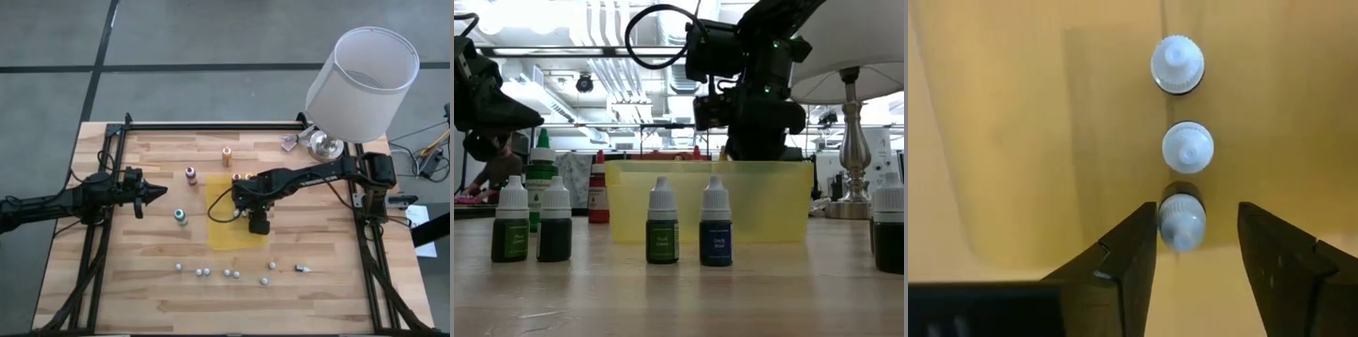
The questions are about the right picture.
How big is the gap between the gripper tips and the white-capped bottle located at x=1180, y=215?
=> 1.2 centimeters
